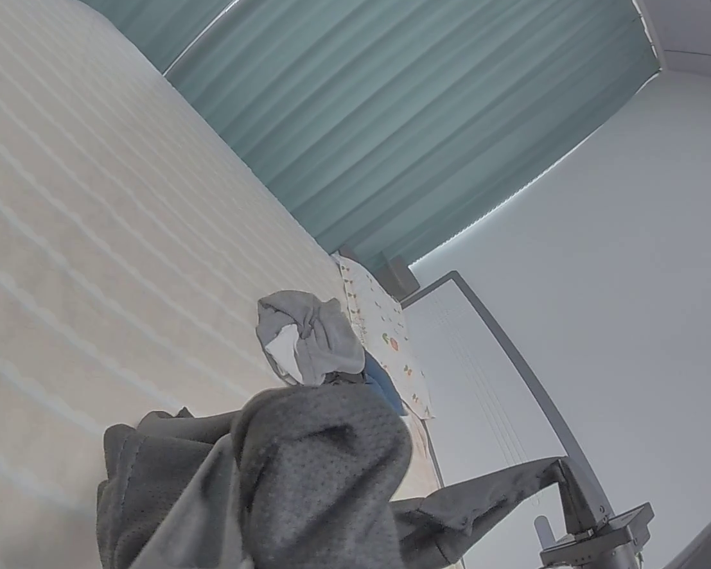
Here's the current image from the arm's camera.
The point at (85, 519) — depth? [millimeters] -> ~181 mm
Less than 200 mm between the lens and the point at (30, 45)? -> no
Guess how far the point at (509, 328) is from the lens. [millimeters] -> ~1347 mm
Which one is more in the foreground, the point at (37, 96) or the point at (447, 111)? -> the point at (37, 96)
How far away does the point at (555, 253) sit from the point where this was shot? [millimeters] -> ~1450 mm
